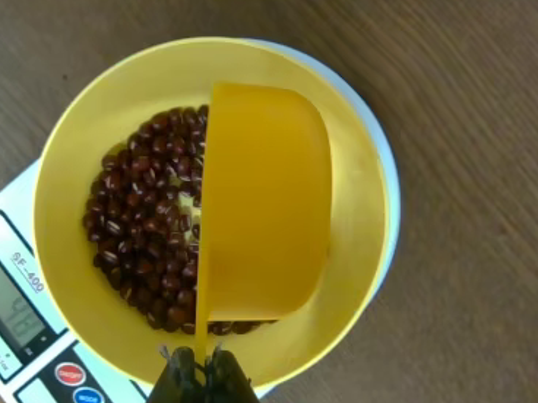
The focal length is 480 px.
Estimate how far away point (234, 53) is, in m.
0.16
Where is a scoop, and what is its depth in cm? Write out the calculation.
Pixel: (266, 161)
Opposite edges: (260, 320), (272, 88)
Apparent size = √((272 − 260)² + (320 − 88)²) = 232 px
True size ≈ 5.5 cm
Distance from the camera = focal length × true size / apparent size = 480 × 5.5 / 232 = 11.4 cm
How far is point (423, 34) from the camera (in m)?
0.24
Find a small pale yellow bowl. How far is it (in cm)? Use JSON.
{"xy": [163, 78], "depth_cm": 17.6}
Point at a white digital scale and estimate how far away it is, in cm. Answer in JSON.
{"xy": [75, 402], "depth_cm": 22.4}
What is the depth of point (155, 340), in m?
0.18
